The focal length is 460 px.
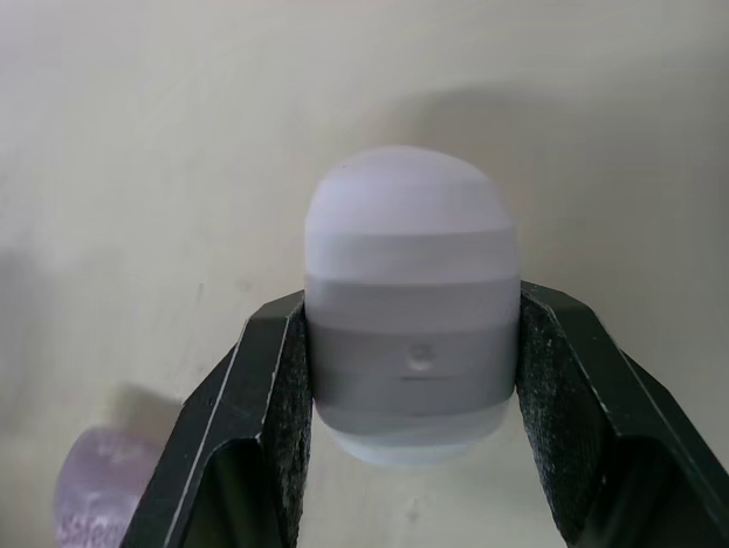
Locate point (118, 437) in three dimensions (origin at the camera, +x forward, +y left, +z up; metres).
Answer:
(0.150, 0.082, -0.054)

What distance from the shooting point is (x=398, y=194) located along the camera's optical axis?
0.081 m

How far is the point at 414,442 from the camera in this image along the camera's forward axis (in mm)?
83

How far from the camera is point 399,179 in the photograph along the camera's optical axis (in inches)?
3.25

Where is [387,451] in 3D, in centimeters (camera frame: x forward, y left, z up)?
(8.5, -0.4, -3.3)

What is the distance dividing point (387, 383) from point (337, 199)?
0.034 m

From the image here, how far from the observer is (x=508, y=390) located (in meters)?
0.085

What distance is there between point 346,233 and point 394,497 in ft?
0.204

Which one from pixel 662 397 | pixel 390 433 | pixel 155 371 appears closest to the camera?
pixel 662 397

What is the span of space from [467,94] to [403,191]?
54 millimetres

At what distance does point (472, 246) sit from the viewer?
7.8cm

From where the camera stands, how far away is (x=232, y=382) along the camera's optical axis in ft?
0.212

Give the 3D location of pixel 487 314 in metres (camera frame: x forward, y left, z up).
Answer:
(0.078, -0.021, -0.007)

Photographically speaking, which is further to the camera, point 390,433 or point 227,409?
point 390,433

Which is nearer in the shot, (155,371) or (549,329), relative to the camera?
(549,329)

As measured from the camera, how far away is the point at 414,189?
0.266 ft

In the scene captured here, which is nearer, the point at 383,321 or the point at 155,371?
the point at 383,321

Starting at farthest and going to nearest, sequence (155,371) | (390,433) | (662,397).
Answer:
(155,371) > (390,433) > (662,397)

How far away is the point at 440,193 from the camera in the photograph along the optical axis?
0.081 m

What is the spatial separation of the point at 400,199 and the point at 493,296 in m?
0.023

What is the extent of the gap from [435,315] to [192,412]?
0.040 metres

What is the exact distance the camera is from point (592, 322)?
0.070m

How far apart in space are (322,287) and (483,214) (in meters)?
0.031
